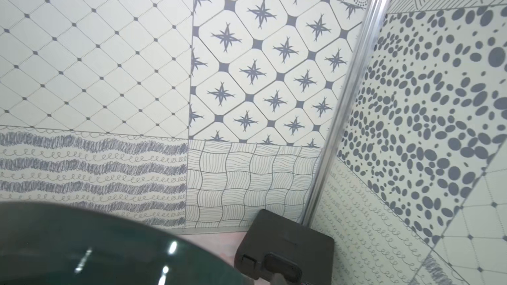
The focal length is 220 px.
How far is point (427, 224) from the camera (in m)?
0.389
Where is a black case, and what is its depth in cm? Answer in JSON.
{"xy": [281, 247], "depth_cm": 57.7}
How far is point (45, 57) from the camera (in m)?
0.416
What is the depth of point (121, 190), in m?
0.568
